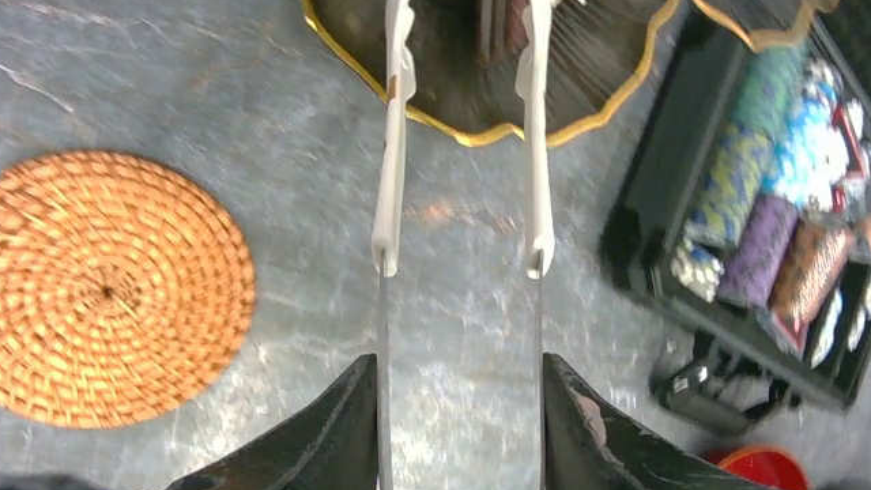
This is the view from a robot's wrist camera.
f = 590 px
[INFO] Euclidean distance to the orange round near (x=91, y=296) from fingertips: 159 mm
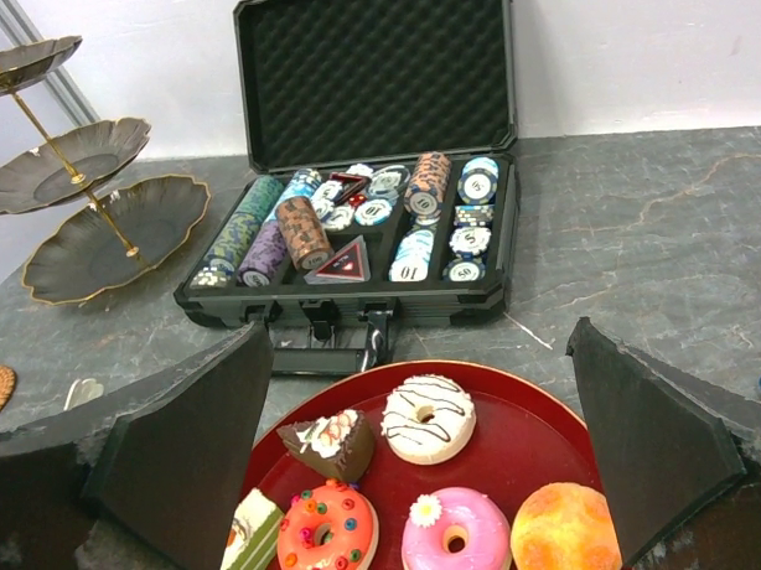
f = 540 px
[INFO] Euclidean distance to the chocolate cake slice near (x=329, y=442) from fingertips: 260 mm
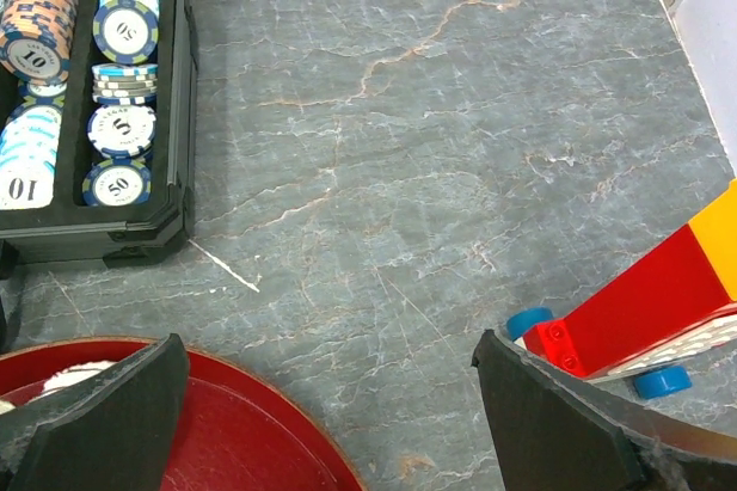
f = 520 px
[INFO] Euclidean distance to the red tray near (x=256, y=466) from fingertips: 147 mm
